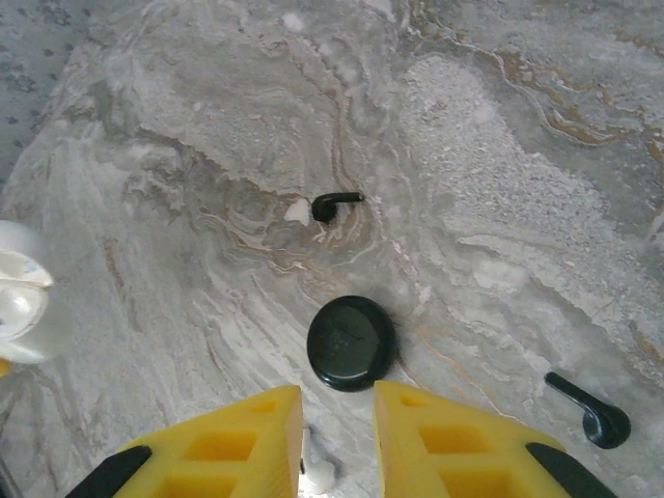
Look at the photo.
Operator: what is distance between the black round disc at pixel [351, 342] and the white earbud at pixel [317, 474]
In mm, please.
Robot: 74
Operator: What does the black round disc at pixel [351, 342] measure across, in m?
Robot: 0.048
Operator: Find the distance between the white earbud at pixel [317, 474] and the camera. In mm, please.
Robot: 210
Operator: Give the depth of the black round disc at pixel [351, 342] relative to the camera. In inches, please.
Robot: 7.9
